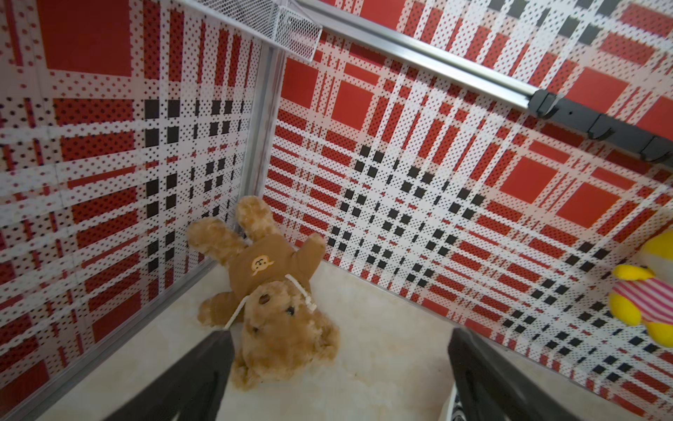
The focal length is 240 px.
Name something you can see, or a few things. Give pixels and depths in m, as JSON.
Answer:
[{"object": "brown bear", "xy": [277, 316], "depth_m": 0.311}]

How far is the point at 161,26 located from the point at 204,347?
12.69 inches

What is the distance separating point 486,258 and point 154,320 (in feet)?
2.083

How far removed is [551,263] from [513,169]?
22.4 cm

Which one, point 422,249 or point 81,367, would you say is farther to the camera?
point 422,249

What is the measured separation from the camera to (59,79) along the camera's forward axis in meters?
0.198

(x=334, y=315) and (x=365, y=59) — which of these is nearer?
(x=365, y=59)

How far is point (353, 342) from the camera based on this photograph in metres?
0.431

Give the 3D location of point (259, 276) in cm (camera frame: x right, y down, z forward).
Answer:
(-12.6, 10.1, 37.5)

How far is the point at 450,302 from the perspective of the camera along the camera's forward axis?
23.76 inches

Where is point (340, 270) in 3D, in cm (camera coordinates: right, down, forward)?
(0.4, 14.5, 58.7)

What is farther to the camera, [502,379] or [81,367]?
[81,367]

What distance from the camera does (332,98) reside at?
47.1cm

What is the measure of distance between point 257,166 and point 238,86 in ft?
0.492

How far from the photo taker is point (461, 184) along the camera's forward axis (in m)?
0.483

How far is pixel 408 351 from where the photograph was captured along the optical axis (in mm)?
458

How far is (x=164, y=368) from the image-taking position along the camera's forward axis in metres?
0.302

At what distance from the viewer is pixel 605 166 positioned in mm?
412
